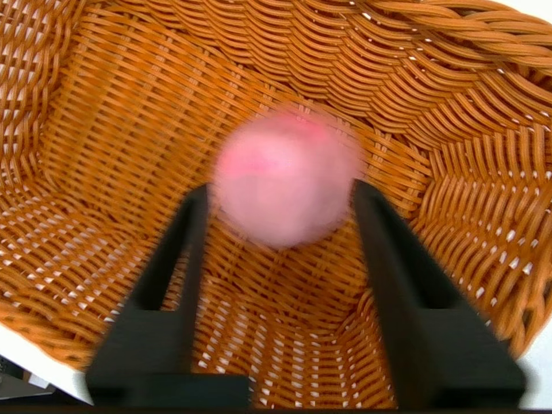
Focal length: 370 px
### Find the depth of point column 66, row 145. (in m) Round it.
0.23 meters.

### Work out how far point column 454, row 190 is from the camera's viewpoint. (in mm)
194 millimeters.

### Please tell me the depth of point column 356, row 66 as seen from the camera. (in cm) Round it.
18 centimeters.

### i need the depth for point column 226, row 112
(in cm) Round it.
22 centimeters.

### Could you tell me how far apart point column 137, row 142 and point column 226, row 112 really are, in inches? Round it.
2 inches.

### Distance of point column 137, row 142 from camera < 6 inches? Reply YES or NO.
NO.

